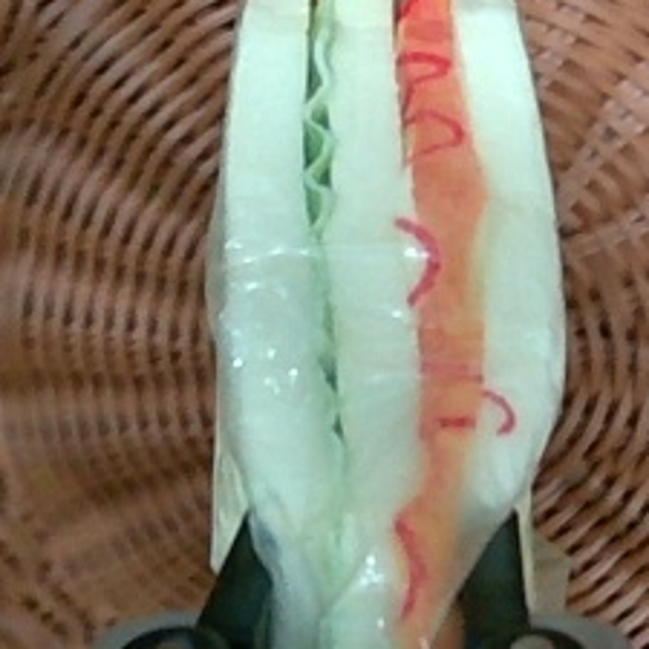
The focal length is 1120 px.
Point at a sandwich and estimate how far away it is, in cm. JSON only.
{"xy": [393, 364], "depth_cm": 15.3}
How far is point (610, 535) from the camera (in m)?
0.249
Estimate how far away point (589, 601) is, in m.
0.250
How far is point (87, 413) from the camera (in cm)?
25.3
